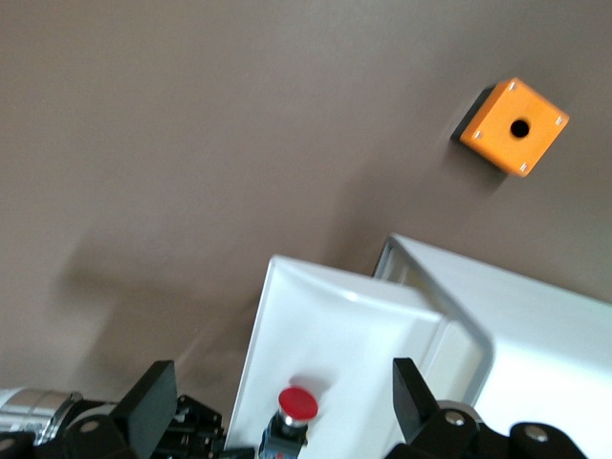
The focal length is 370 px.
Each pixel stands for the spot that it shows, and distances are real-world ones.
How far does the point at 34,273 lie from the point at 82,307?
0.253ft

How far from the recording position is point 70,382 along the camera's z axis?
0.542 meters

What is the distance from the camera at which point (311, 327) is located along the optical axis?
0.345 m

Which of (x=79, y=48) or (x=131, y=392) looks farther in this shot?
(x=79, y=48)

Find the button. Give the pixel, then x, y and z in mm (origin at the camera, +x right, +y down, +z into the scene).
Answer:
(297,403), at (-10, 159, 342)

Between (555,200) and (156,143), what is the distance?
509mm

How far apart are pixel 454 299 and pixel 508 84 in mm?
249

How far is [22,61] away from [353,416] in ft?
1.789

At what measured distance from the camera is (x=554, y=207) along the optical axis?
47.3cm

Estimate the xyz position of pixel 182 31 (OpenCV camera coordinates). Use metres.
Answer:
(-0.145, -0.230, 0.422)

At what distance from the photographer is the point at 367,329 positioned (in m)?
0.346

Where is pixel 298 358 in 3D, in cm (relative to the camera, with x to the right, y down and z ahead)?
(-0.9, 12.2, 35.4)

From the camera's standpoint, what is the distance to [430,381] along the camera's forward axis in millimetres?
298

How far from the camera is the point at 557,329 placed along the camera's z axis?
11.75 inches

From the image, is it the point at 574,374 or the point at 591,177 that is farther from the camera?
the point at 591,177

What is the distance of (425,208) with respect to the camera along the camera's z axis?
0.473m

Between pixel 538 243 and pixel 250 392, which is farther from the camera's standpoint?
pixel 538 243

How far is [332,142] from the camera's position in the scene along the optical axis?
1.488 ft
